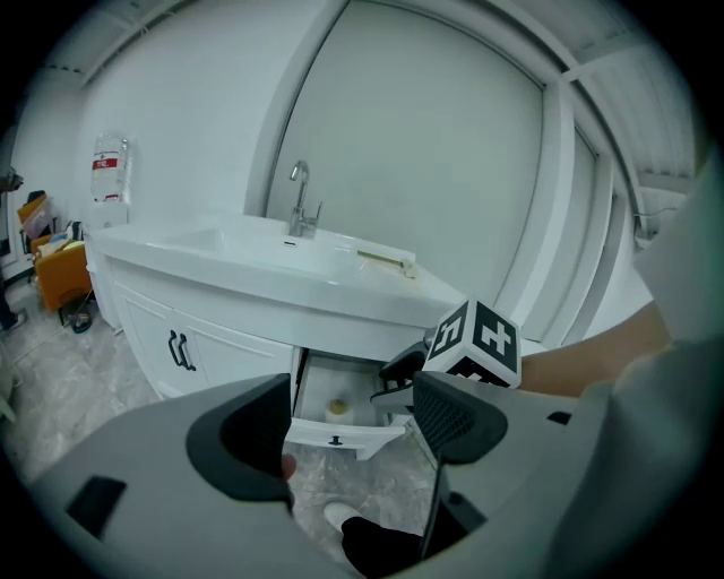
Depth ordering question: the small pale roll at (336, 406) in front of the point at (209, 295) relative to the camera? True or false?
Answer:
False
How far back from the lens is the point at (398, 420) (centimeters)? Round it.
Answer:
Roughly 41 centimeters
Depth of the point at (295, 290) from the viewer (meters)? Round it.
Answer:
Roughly 0.24 meters
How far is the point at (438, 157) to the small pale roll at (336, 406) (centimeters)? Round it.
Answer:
Roughly 112 centimeters
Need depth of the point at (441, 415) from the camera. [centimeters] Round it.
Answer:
Roughly 6 centimeters
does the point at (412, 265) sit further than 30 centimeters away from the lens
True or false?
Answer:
True
